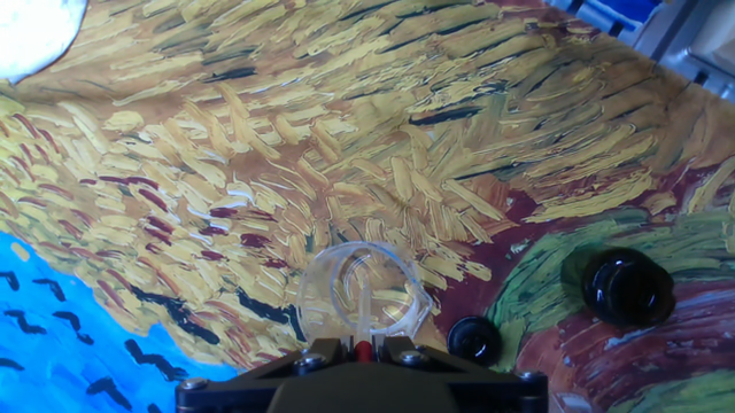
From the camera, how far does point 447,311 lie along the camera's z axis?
0.445m

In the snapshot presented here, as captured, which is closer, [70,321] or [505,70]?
[505,70]

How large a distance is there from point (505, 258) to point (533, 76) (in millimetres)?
158

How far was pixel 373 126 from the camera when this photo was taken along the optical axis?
459mm

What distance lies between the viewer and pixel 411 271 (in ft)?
1.470

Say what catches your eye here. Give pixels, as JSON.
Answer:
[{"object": "dropper", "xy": [362, 330]}]

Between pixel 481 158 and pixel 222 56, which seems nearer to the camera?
pixel 481 158

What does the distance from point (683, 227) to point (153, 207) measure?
0.460m

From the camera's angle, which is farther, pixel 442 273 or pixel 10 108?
pixel 10 108

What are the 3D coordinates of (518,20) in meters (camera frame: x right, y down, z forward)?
(0.127, -0.156, 0.449)

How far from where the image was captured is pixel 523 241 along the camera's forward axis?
0.440m

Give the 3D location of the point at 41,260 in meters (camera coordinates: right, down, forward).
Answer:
(-0.311, 0.056, 0.493)

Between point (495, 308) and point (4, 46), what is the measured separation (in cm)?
52.5

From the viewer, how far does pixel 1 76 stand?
0.502 meters

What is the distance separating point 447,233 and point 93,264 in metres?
0.329

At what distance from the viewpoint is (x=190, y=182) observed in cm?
47.8

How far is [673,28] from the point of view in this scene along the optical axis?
43.4 centimetres

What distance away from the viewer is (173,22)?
1.587 feet
